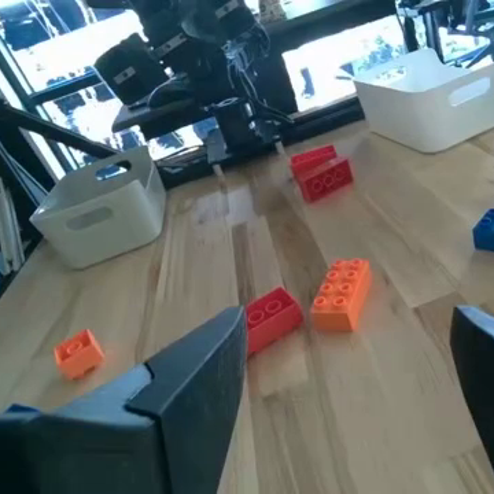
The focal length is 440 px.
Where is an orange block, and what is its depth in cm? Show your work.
Position in the image: (338, 302)
Edge pixels: (319, 287), (364, 301)
Size in pixels = √((364 − 319)² + (301 − 287)²) = 47 px
Actual size ≈ 3.7 cm
Depth = focal length × actual size / size in pixels = 440 × 3.7 / 47 = 34.6 cm
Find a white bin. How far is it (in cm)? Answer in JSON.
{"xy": [432, 103], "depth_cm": 51.0}
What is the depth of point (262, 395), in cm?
30.7
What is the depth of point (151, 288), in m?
0.47
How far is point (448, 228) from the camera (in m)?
0.41
